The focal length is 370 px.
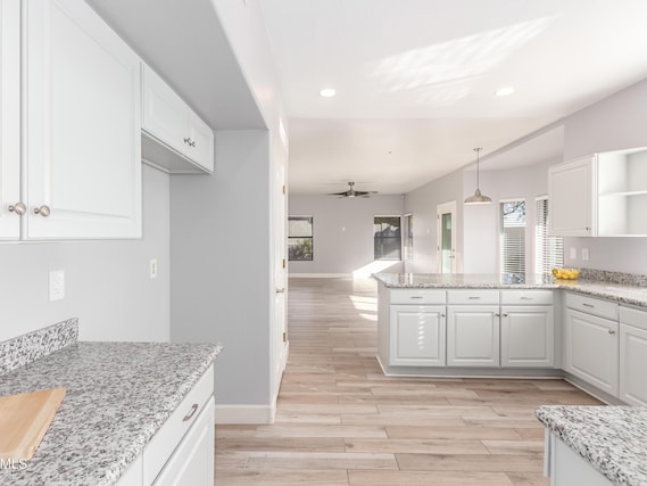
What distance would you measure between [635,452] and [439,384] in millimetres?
2771

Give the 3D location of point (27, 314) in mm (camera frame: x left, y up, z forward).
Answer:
(1082, -262, 1319)

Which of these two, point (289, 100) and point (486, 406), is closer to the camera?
point (486, 406)

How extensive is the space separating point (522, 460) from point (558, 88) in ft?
9.93

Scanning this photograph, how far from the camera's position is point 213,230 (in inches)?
102

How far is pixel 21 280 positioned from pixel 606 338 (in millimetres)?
3672

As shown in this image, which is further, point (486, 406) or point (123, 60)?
point (486, 406)

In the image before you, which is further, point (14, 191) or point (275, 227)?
point (275, 227)

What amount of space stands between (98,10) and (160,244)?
5.03 ft

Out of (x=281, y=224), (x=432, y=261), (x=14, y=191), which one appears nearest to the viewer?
(x=14, y=191)

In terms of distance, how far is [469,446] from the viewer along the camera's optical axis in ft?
7.79

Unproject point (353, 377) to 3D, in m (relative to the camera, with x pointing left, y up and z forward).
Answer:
(-0.27, -1.25, 3.49)

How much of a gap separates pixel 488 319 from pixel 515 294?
336 millimetres

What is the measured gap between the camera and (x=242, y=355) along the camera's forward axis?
2.59m

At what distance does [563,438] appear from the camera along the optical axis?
2.85ft

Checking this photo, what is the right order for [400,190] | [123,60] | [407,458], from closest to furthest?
[123,60] < [407,458] < [400,190]

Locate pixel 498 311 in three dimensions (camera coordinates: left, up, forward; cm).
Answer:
(-159, -62, 346)

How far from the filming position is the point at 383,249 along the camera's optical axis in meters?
11.8

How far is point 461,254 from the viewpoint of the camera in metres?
7.08

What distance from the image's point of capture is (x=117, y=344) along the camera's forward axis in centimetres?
155

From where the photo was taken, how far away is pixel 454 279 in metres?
3.84

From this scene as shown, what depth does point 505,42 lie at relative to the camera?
102 inches

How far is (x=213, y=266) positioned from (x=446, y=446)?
1915 millimetres
